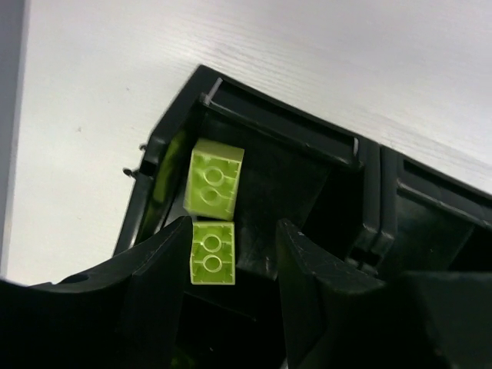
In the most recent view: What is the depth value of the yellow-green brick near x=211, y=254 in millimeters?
213 mm
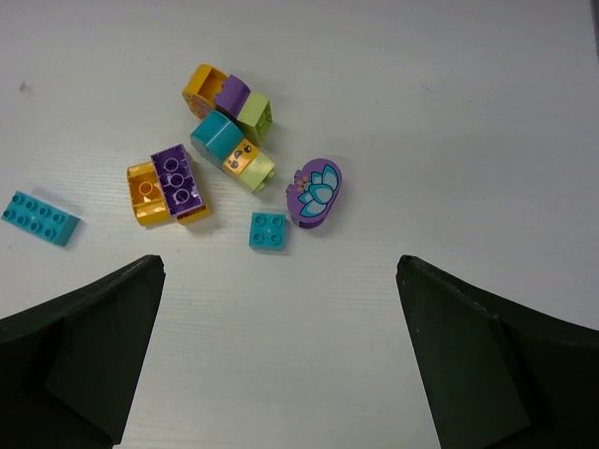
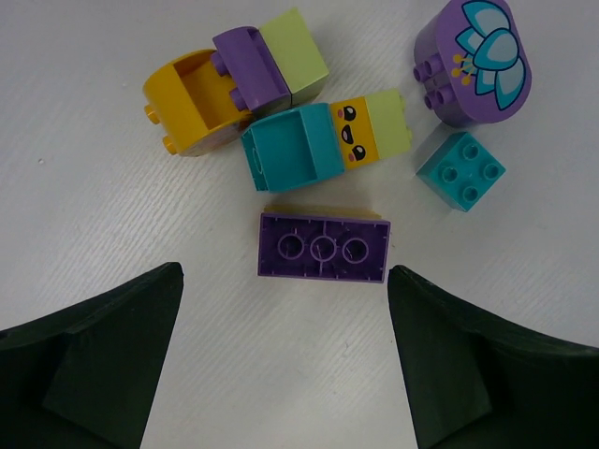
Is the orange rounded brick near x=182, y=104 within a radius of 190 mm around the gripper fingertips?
yes
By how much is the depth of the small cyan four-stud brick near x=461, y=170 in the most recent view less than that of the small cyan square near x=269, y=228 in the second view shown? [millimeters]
165 mm
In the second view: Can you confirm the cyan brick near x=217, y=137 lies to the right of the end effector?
no
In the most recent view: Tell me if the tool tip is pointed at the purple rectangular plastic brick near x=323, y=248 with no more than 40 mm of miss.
yes
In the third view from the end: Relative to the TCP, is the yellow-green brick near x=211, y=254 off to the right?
no
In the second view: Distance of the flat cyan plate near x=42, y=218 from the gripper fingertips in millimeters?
321 mm
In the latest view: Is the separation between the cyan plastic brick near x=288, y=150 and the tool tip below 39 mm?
no
